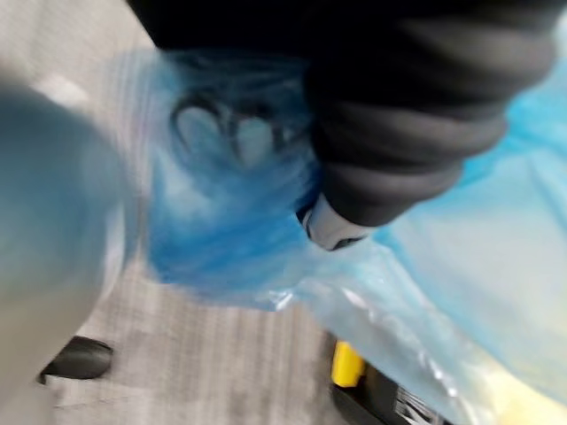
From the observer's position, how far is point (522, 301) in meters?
0.12

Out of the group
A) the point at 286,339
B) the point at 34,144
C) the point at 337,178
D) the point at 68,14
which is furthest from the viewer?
the point at 286,339

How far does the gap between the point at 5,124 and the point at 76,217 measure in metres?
0.06

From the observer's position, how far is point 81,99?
1.570 ft

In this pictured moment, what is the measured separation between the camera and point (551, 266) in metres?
0.11

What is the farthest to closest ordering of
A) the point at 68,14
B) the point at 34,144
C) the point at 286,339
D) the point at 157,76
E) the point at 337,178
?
the point at 286,339
the point at 68,14
the point at 34,144
the point at 157,76
the point at 337,178

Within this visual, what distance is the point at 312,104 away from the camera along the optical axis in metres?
0.06

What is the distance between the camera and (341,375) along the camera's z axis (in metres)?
0.74

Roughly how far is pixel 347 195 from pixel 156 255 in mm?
86

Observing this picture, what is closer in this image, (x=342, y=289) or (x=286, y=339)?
(x=342, y=289)

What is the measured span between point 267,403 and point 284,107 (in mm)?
777

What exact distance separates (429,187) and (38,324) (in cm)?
20.7

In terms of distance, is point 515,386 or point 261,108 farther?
point 515,386

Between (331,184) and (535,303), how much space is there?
0.12 m

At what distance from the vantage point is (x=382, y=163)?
0.05m

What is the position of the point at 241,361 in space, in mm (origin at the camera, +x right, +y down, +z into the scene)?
(-120, 340, 643)

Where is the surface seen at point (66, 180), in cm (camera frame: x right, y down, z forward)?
(-9.8, -1.7, 11.7)

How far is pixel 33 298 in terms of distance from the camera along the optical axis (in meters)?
0.14

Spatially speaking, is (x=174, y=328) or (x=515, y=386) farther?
(x=174, y=328)

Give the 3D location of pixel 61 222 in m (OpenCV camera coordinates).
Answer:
(-0.127, 0.002, 0.148)

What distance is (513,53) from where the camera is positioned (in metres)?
0.04

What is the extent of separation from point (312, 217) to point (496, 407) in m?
0.18

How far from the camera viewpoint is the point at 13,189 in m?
0.13
